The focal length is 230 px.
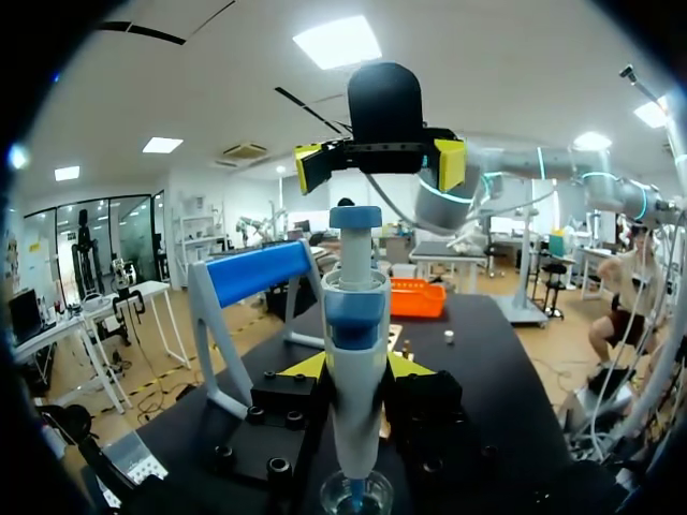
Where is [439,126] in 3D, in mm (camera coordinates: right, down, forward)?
(1423, -2307, 3027)

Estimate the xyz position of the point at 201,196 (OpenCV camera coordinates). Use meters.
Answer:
(-3.218, -1.481, 3.901)

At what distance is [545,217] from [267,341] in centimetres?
637.9

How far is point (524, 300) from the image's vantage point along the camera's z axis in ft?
6.724

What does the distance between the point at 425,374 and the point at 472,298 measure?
0.869m

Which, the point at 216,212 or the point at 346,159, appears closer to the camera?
the point at 346,159

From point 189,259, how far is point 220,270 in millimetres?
4576

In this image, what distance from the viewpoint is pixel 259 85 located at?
1687mm

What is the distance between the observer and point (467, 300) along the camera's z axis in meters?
0.794

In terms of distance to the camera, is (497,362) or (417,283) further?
(417,283)

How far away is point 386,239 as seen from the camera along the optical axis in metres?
4.218

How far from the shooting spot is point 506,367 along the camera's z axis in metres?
0.380

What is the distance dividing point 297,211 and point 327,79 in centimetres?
465.4

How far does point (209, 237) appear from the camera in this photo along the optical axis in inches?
162.76

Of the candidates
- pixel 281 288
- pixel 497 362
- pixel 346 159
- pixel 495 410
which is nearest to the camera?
pixel 346 159

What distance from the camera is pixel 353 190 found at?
18.637 ft

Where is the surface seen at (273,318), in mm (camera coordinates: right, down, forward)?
(-954, 621, 2573)

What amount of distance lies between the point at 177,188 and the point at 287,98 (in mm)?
3220

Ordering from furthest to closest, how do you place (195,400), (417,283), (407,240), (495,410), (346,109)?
(407,240), (346,109), (417,283), (195,400), (495,410)

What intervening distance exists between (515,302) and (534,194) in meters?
4.048

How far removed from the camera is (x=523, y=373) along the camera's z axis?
1.120 ft

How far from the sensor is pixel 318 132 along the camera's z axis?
11.049 ft
